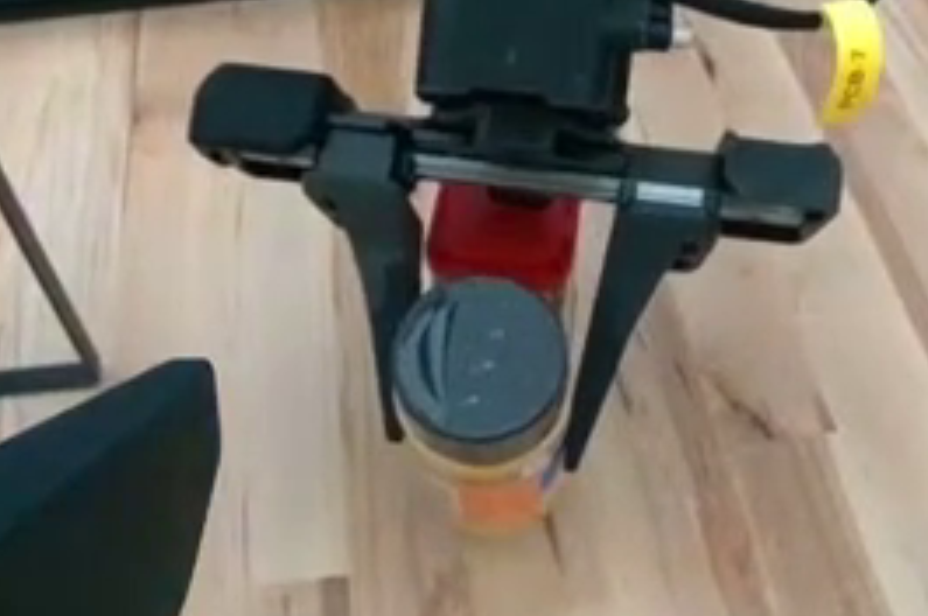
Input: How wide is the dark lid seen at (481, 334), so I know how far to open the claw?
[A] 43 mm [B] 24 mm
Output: [A] 43 mm
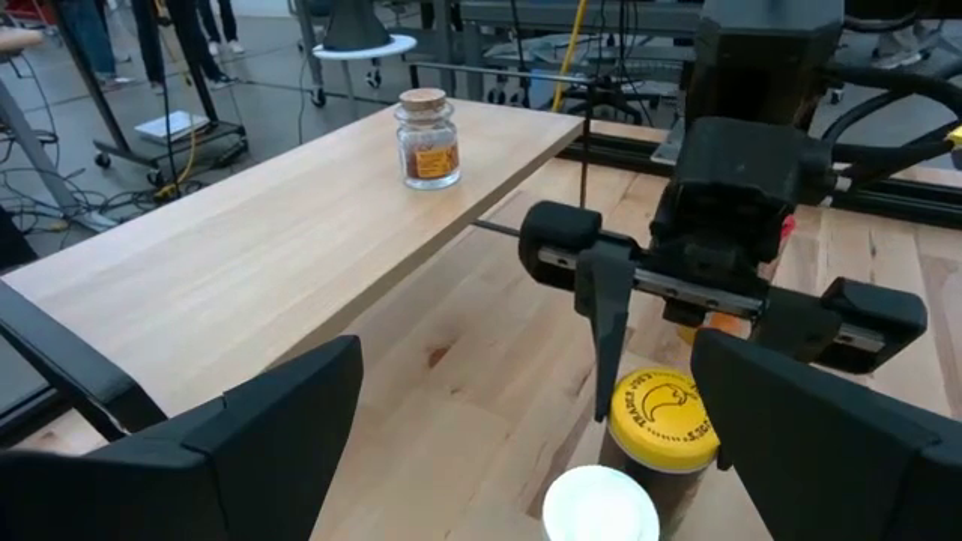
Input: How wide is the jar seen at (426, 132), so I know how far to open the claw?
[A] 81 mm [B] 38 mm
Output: [B] 38 mm
